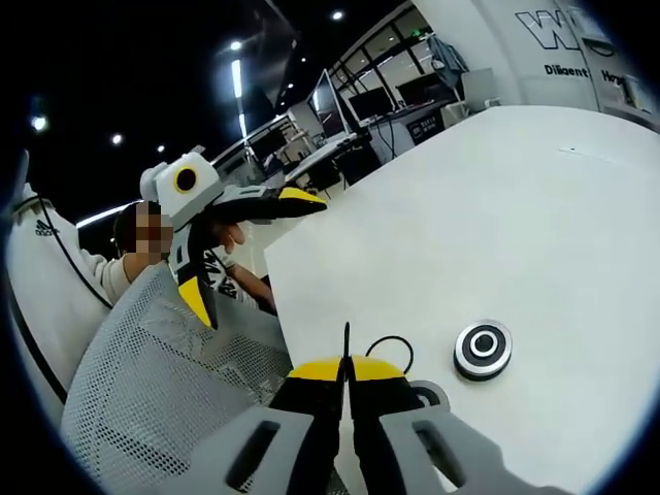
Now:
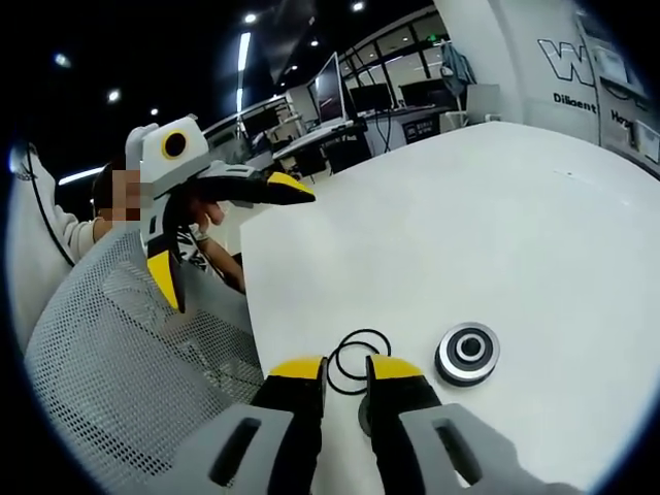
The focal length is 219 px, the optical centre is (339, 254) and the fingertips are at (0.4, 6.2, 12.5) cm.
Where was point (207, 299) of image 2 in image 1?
[241, 324]
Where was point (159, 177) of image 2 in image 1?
[177, 212]
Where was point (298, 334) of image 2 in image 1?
[328, 347]
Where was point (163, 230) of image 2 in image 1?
[189, 258]
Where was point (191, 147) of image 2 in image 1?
[201, 180]
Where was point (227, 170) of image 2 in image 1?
[240, 193]
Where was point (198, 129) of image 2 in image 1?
[206, 161]
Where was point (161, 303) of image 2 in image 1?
[196, 330]
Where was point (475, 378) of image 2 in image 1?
[490, 372]
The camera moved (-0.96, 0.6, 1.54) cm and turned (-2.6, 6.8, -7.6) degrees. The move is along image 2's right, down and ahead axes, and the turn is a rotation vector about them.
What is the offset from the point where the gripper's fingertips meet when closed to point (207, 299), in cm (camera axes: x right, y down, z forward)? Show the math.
Same point in image 1: (241, 324)
Lens distortion: too large to triangulate
Depth by eye ≈ 21.7 cm
Right of the camera ≈ -15.2 cm
Down from the camera ≈ 5.2 cm
From the fingertips = (right, down, depth) - fingertips = (-15.2, 5.2, 21.7) - (0.4, 6.2, 12.5) = (-15.6, -1.0, 9.2) cm
Between the fingers? no
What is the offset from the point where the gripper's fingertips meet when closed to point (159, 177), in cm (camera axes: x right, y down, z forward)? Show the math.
Same point in image 1: (177, 212)
Lens distortion: too large to triangulate
Depth by eye ≈ 14.0 cm
Right of the camera ≈ -16.4 cm
Down from the camera ≈ -7.0 cm
From the fingertips = (right, down, depth) - fingertips = (-16.4, -7.0, 14.0) - (0.4, 6.2, 12.5) = (-16.8, -13.2, 1.5) cm
Between the fingers? no
